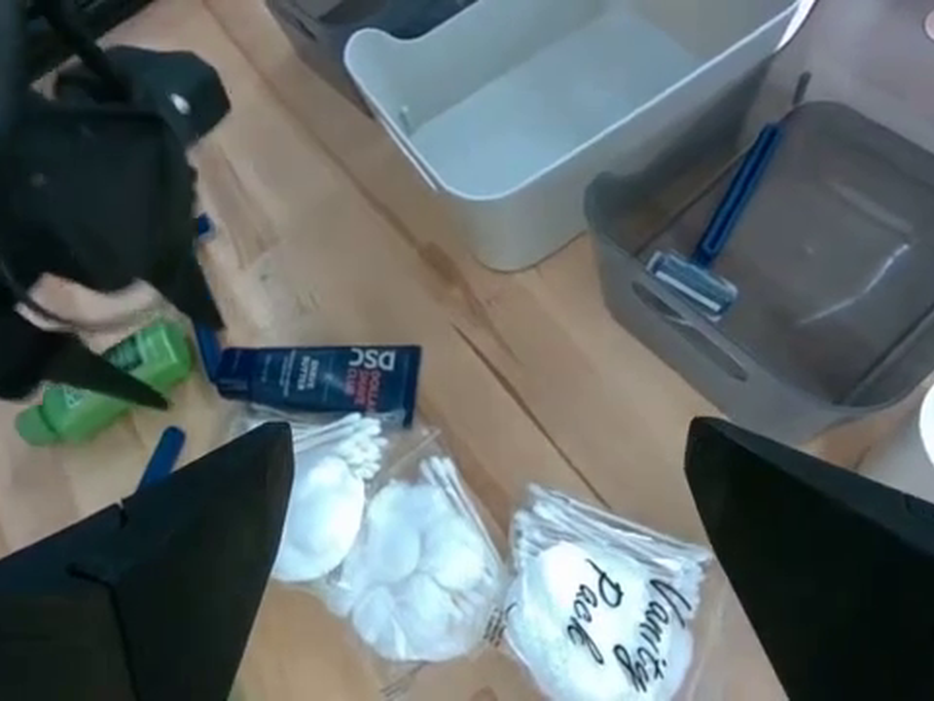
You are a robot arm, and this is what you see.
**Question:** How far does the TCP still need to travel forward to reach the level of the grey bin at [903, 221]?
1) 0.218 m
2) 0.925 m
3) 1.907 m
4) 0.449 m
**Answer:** 1

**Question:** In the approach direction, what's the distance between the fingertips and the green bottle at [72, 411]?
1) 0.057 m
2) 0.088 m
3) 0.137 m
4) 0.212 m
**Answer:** 4

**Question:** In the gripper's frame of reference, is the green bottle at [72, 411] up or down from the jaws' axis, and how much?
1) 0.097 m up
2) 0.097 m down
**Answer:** 2

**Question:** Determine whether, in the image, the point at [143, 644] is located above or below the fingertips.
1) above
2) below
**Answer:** 2

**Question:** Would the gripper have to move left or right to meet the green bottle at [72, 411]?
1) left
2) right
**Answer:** 1

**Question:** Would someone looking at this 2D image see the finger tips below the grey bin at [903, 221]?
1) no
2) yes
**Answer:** 2

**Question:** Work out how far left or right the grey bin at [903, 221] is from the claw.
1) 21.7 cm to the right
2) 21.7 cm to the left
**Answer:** 1

